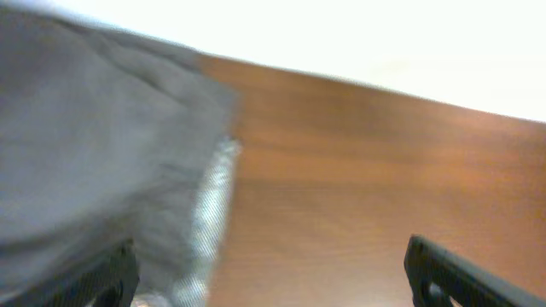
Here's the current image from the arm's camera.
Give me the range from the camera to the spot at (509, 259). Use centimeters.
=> 46.4 centimeters
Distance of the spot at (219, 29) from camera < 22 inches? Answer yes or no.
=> yes
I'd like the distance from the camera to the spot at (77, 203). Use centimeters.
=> 22.2 centimeters
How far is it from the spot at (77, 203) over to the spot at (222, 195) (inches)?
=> 4.8 inches
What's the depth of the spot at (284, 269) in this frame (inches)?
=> 12.2 inches
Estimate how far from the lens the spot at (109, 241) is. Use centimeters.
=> 21.5 centimeters
